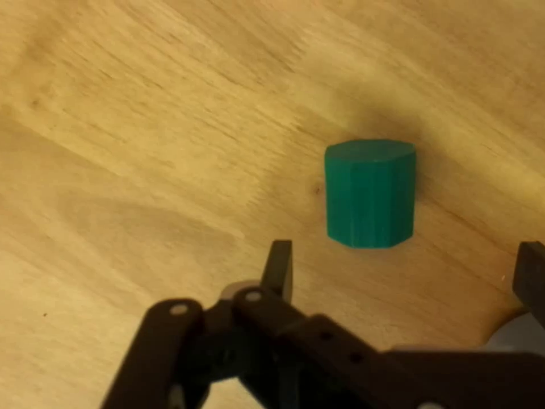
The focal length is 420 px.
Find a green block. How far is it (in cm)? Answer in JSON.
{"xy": [369, 163], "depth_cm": 16.0}
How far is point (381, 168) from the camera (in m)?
0.160
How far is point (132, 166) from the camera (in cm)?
21.0
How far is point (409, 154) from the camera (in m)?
0.167
